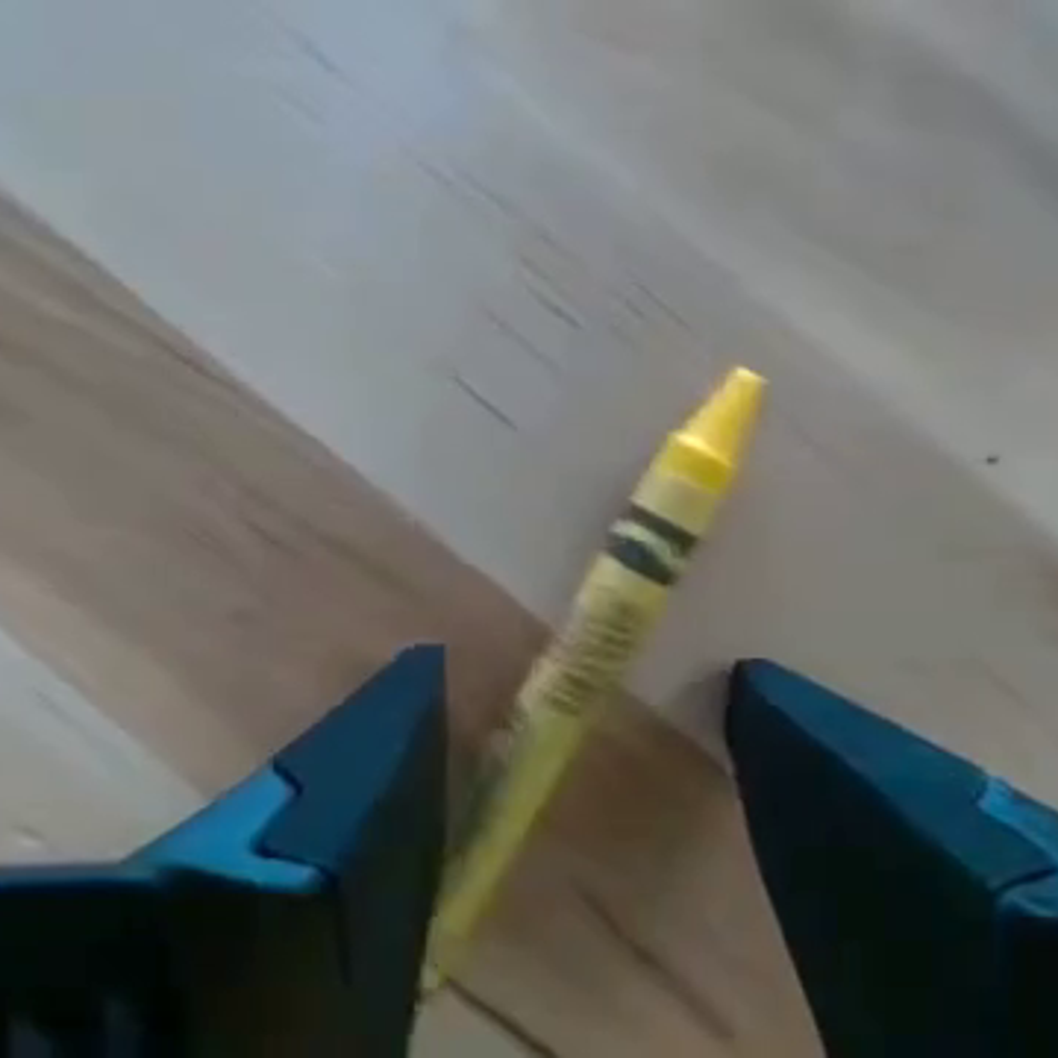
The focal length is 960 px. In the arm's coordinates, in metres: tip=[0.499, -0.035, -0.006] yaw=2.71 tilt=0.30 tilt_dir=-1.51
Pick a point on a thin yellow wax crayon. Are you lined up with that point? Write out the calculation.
Thin yellow wax crayon: pixel (618, 592)
Where the gripper would land: (617, 691)
Offset right in the picture ~ 0.000 m
Offset up in the picture ~ 0.012 m
Picture right, in the arm's axes = (cos(yaw), sin(yaw)) = (cos(2.71), sin(2.71)) = (-0.908, 0.418)
Picture up, in the arm's axes = (-sin(yaw), cos(yaw)) = (-0.418, -0.908)
Move = offset right * picture right + offset up * picture up = 0.000 * (-0.908, 0.418) + 0.012 * (-0.418, -0.908) = (-0.005, -0.011) m
Goal = tip + move = (0.499, -0.035) + (-0.005, -0.011) = (0.494, -0.046) m
Distance to move = sqrt((-0.005)**2 + (-0.011)**2) = 0.012 m
Lined up (within 0.02 m)? 0.012 < 0.02, so yes
